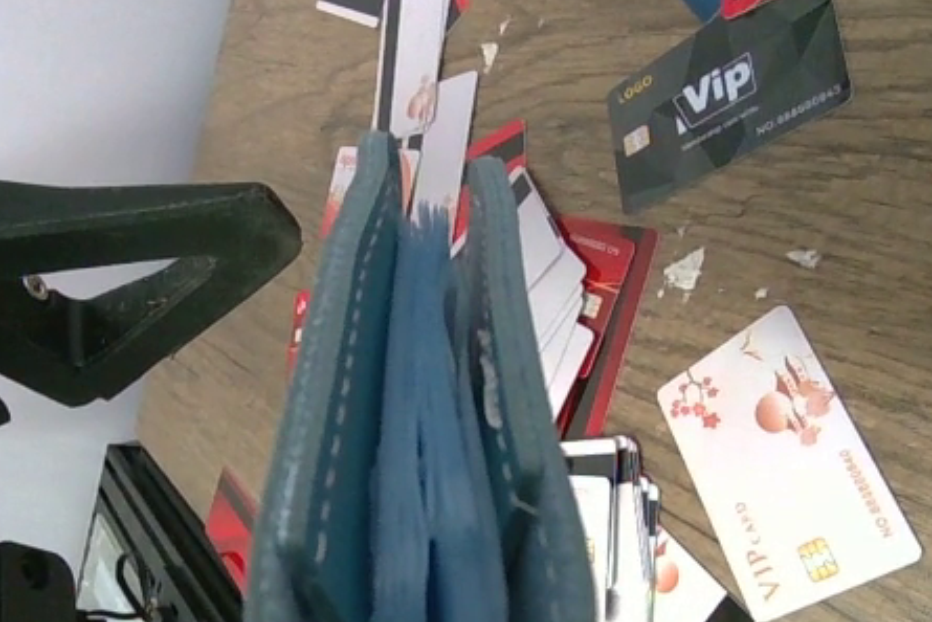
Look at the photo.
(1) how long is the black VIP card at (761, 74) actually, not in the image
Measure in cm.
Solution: about 8.4 centimeters
